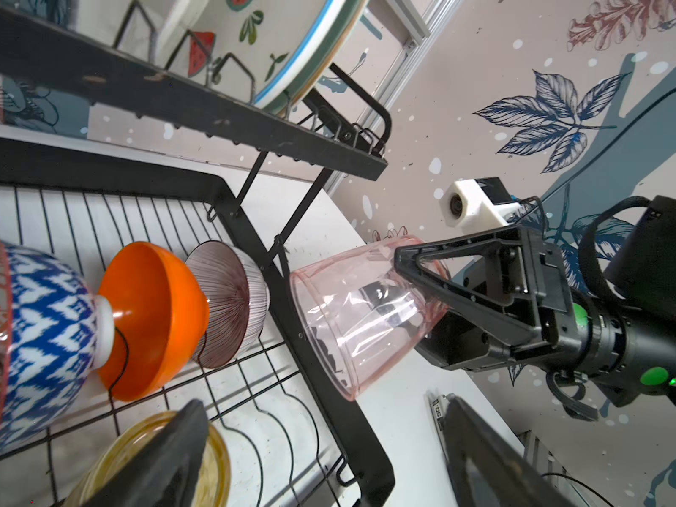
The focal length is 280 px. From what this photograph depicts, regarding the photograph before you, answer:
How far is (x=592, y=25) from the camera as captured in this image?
495mm

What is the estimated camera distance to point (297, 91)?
0.148 m

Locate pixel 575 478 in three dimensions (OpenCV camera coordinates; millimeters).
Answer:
(444, 395, 567)

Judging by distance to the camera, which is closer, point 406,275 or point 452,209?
point 406,275

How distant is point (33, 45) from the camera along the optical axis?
7.4 cm

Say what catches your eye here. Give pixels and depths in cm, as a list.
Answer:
- amber tumbler (218, 465): 14.8 cm
- blue-patterned bowl (47, 333): 14.1 cm
- orange bowl (156, 317): 23.6 cm
- pink tumbler (358, 317): 16.6 cm

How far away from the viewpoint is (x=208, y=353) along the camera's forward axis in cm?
27.4

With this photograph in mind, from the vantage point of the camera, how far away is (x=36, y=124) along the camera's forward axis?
37.7 cm

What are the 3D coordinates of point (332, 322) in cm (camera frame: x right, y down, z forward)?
(-0.3, 3.6, 16.2)

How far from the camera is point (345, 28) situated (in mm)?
133

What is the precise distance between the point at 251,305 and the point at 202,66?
0.170 meters

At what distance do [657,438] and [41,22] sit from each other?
0.810 meters

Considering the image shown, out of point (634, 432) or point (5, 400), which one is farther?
point (634, 432)

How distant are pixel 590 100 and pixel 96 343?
28.84 inches

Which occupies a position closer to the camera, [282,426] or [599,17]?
[282,426]

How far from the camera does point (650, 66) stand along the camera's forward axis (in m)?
0.459

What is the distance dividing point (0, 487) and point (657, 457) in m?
0.814

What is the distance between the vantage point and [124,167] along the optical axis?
32.2 centimetres
